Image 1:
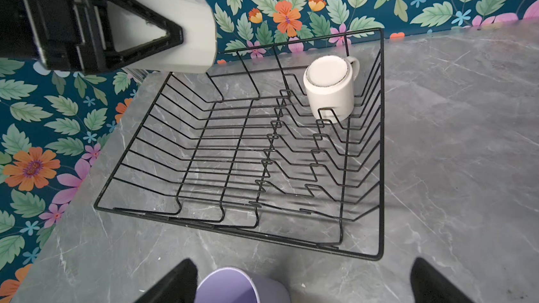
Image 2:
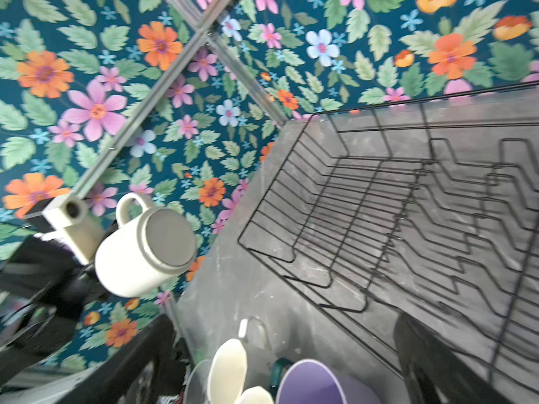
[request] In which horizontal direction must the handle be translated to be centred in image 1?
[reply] Left
